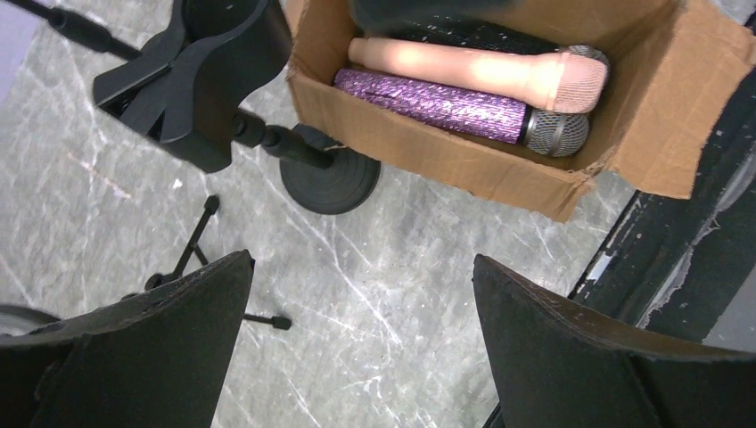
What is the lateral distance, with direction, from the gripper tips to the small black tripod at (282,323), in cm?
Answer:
My estimate is 9.8 centimeters left.
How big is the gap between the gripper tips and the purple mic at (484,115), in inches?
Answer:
Roughly 9.7 inches.
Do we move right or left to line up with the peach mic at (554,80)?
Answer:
right
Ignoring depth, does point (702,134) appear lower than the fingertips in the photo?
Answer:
No.
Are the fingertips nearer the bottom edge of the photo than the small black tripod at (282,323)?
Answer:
No.
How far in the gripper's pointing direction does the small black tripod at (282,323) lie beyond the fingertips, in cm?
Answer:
9.3 centimeters from the fingertips.
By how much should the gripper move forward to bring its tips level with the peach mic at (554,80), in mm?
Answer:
190 millimeters ahead.
